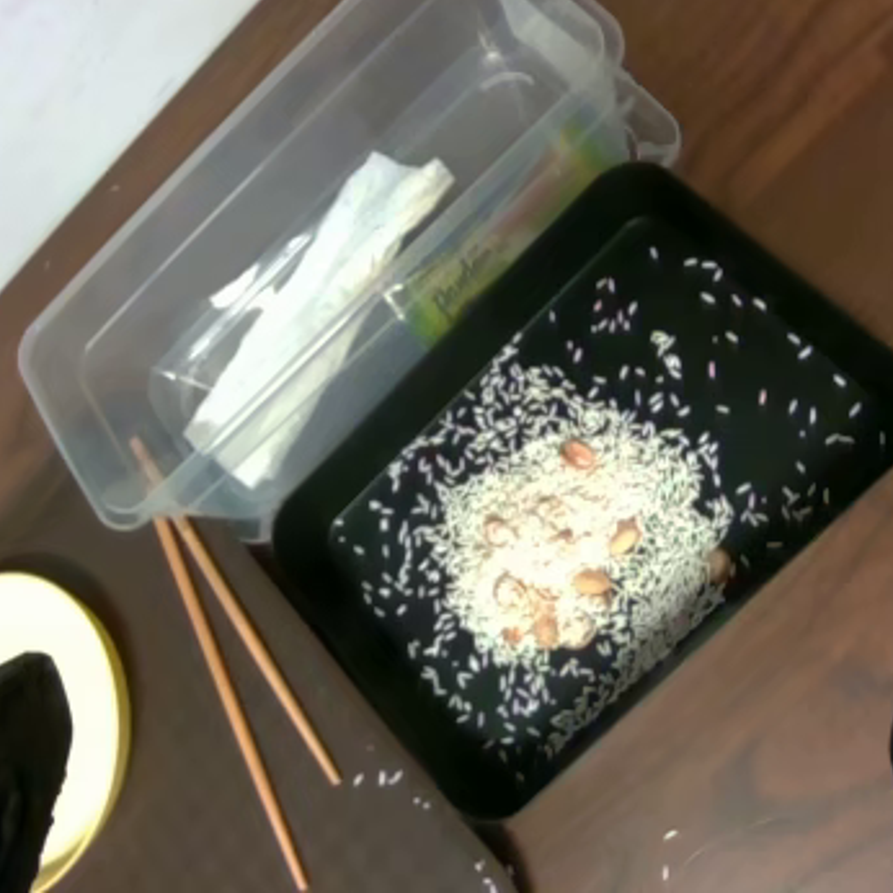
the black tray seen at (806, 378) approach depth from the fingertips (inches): 11.3
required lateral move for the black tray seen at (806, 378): right
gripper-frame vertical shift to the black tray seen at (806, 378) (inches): down 2.7
